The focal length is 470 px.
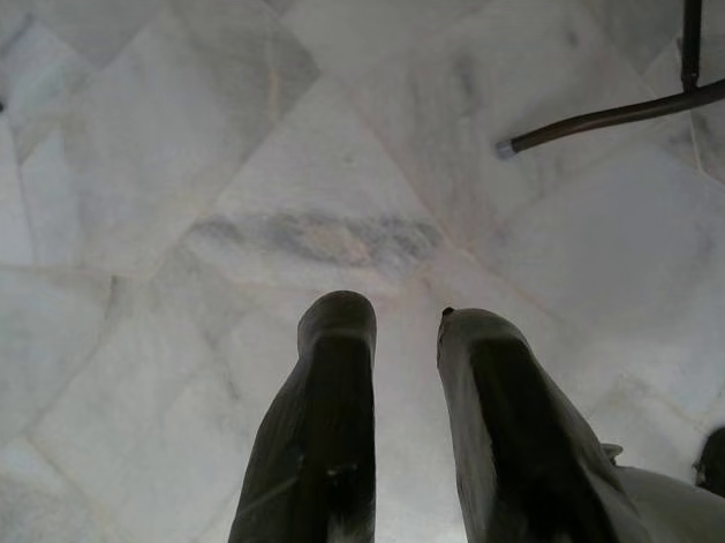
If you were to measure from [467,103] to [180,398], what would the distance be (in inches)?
24.67

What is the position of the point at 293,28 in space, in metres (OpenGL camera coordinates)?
(-0.119, 0.418, -0.806)

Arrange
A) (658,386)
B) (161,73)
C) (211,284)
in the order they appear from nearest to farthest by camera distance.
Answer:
(658,386) → (211,284) → (161,73)

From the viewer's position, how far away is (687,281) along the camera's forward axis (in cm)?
64.1

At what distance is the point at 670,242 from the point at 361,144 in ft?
1.53

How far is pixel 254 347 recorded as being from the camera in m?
0.71

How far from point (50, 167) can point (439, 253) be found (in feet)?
2.29

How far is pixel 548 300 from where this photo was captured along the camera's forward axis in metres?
0.66

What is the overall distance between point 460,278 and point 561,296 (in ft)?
0.47

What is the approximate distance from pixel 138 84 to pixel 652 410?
0.97 meters

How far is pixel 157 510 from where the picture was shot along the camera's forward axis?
0.69 metres

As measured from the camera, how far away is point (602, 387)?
0.64 m

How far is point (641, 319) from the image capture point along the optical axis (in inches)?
25.23

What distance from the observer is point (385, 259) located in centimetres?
70.0

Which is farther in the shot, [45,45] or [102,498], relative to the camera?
[45,45]

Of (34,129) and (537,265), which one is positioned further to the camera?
(34,129)

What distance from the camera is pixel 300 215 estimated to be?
73.2 cm

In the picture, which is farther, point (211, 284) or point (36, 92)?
point (36, 92)

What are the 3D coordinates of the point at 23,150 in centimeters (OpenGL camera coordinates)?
(-60.9, 21.8, -84.6)

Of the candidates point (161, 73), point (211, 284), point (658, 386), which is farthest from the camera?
point (161, 73)

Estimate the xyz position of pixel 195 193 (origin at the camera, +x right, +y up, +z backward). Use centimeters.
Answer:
(-27.2, 12.8, -77.0)

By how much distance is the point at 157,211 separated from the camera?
77.5 centimetres

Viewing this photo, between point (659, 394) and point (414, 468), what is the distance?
0.34m
